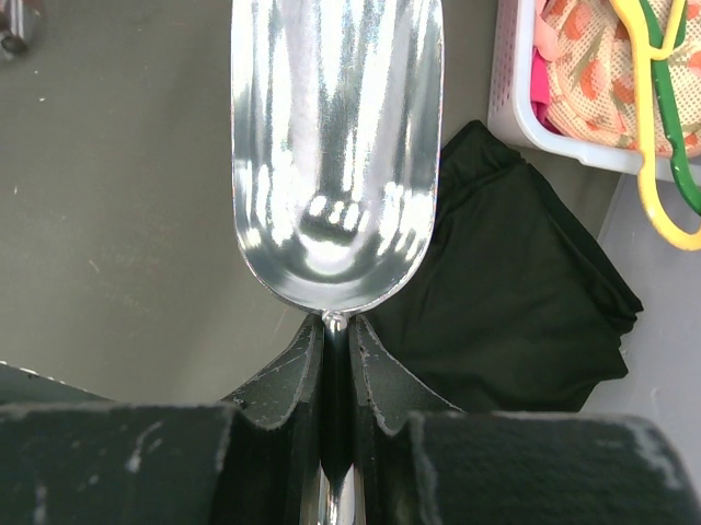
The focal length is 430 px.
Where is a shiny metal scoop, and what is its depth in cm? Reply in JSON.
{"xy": [336, 79], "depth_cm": 11.7}
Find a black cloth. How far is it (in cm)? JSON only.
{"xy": [512, 316], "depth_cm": 37.7}
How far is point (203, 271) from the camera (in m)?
0.353
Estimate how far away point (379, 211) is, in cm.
12.7
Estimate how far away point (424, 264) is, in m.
0.348
